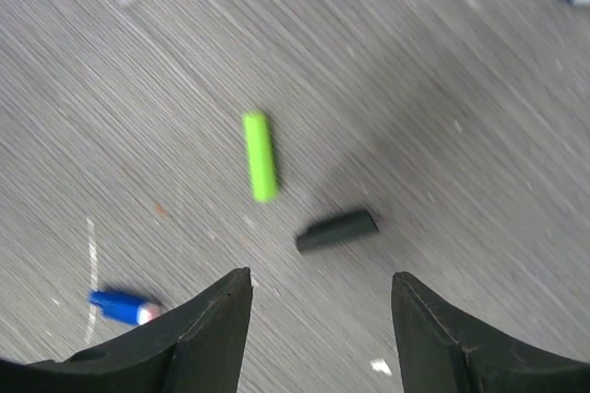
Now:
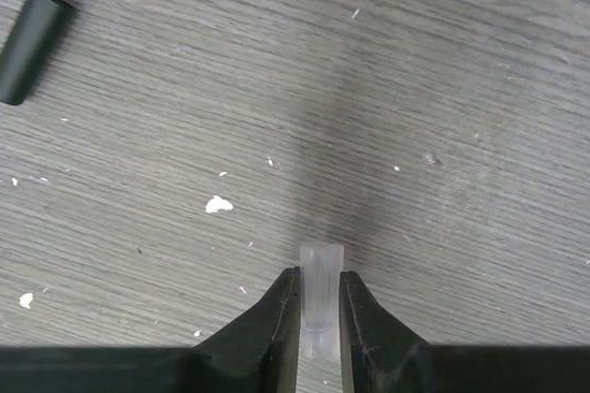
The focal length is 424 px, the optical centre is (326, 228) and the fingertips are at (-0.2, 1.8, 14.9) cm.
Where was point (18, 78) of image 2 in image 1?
[316, 244]
